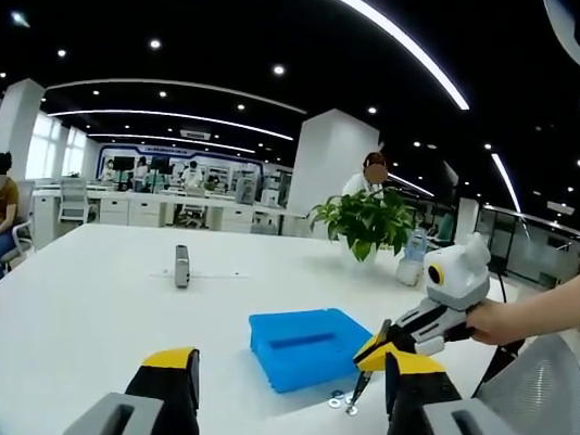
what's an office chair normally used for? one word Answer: Sitting
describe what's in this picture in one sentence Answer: A gripper camera view of a white table in a large office, with a blue plastic box, a few small metal rings, a leafy green plant and a hand holding a white and yellow gripper device.
Which is the far one, the container near (299, 344) or the plant near (369, 221)? Answer: the plant
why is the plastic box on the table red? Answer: It's not red, it's blue.
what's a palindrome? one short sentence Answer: It's a word or phrase that reads the same forwards and backwards.
distance camera the point at (278, 288) Answer: 55.5 centimetres
Which has the larger distance to the camera, the point at (329, 227) or the point at (411, 297)? Answer: the point at (329, 227)
